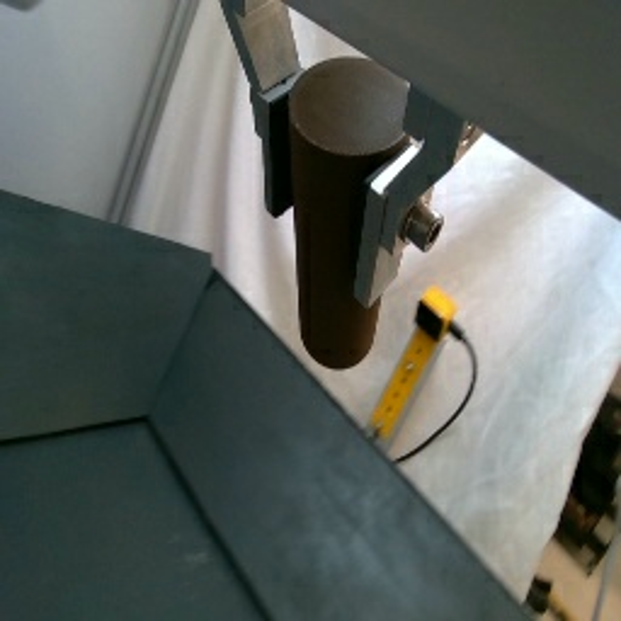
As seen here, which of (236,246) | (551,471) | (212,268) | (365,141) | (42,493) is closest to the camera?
(365,141)

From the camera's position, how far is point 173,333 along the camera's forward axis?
595mm

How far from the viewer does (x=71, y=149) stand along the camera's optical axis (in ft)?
2.83

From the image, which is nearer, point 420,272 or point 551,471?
point 551,471

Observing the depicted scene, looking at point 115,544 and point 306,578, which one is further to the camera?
point 306,578

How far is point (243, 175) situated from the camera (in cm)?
77.7

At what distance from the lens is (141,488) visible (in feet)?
1.50

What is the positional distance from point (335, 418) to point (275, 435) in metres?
0.09

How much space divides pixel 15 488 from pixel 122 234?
0.27 metres

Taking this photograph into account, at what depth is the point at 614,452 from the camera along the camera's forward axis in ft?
11.62

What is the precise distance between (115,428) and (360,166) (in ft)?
1.60

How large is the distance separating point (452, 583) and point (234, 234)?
575 millimetres

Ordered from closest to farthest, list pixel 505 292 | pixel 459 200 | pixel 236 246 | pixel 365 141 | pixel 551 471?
pixel 365 141
pixel 551 471
pixel 505 292
pixel 459 200
pixel 236 246

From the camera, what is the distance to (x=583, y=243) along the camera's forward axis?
463 millimetres

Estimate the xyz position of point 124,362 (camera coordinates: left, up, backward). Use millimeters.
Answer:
(245, -51, -520)

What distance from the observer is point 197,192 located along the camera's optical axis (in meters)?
0.84

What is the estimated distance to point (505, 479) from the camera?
447 millimetres

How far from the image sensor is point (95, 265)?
49.9cm

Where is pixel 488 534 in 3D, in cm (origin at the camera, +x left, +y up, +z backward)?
(-22.2, -19.9, -44.9)

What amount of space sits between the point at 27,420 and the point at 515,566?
56.3 cm

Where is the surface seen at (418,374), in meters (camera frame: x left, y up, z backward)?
(-0.165, -0.066, -0.542)

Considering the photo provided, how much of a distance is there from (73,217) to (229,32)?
1.685 feet
